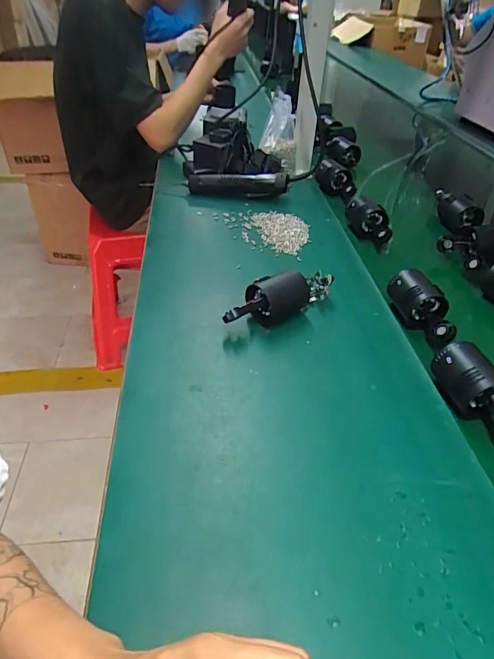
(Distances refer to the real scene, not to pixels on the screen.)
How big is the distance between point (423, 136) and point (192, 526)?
1825 millimetres

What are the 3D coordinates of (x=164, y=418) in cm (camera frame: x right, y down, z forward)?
(-8.4, 9.0, 44.1)

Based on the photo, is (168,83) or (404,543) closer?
(404,543)

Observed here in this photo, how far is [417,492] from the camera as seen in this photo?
0.393 m

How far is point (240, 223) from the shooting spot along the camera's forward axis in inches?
30.84

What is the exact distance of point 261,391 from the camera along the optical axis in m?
0.478

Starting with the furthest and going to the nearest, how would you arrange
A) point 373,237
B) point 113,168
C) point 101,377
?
point 101,377 > point 113,168 > point 373,237

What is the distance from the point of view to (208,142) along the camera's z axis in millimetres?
973

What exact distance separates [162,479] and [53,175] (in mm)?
1889

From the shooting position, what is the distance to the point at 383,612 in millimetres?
320

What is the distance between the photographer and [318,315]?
1.945 ft

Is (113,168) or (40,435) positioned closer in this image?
(113,168)

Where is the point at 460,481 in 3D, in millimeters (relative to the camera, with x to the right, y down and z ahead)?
(193, 137, 401)

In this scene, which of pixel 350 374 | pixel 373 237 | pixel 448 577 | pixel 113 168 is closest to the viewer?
pixel 448 577

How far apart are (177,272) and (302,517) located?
42.5 centimetres

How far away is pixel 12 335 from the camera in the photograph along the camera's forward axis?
5.549 ft

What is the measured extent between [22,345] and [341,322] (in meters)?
1.453

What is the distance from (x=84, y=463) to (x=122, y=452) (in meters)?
0.972

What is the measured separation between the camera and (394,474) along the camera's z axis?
40.7 centimetres

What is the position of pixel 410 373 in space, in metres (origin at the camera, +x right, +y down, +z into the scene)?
(0.190, 0.051, 0.510)

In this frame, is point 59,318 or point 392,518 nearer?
point 392,518

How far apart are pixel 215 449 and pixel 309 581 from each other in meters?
0.137

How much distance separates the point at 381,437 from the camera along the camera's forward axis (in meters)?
0.438
